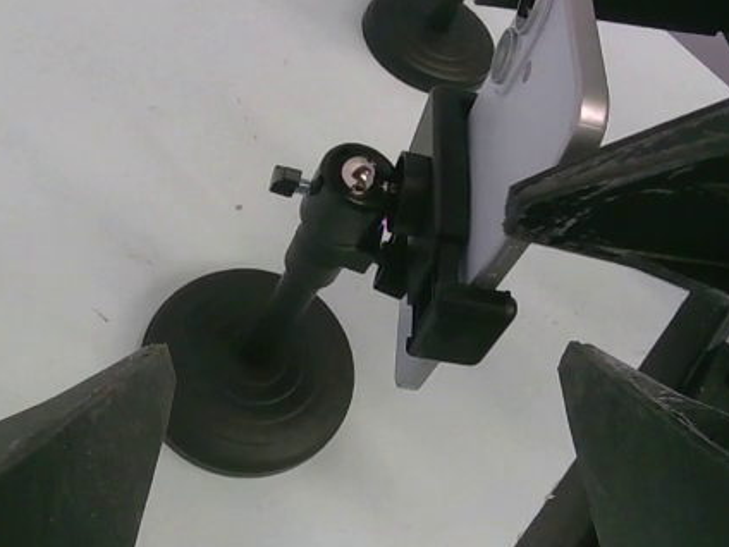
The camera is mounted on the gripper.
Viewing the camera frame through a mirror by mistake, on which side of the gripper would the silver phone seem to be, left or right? Left
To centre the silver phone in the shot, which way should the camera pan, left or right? Right
